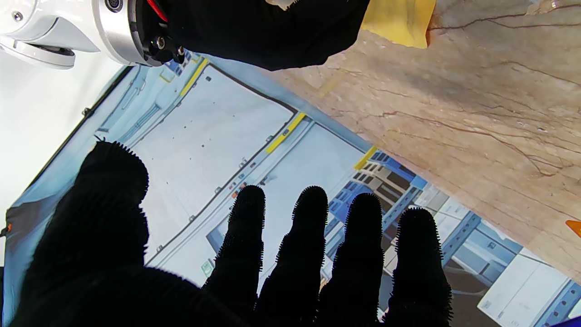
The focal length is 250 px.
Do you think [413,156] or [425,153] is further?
[413,156]

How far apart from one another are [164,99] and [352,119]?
80.3 cm

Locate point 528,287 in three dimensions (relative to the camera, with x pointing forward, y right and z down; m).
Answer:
(0.355, 0.356, 0.168)

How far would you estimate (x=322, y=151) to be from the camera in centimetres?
58.3

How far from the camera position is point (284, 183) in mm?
581

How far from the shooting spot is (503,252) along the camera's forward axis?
0.383 m

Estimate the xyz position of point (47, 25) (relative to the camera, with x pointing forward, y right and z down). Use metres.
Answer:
(0.177, -0.172, -0.107)

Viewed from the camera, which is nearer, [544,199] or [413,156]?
[544,199]

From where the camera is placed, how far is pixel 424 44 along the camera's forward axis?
215 millimetres

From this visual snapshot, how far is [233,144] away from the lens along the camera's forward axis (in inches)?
27.60

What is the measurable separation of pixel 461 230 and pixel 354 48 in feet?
1.136

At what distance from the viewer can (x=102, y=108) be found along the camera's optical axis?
3.517 feet

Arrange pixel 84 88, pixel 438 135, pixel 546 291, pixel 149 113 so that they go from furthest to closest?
pixel 84 88, pixel 149 113, pixel 546 291, pixel 438 135

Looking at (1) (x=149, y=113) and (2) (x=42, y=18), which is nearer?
(2) (x=42, y=18)

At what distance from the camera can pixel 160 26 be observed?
0.188 m

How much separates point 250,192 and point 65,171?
1288 millimetres

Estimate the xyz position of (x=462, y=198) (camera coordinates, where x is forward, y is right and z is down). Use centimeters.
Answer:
(40.5, 29.3, 4.3)

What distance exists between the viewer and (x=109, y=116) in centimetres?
106.4

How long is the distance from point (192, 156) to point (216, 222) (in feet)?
0.831

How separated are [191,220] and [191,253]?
0.085 metres

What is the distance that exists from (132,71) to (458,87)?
4.019ft

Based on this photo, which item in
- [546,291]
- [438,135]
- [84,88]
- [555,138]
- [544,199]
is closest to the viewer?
[555,138]

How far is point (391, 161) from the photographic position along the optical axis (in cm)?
51.2
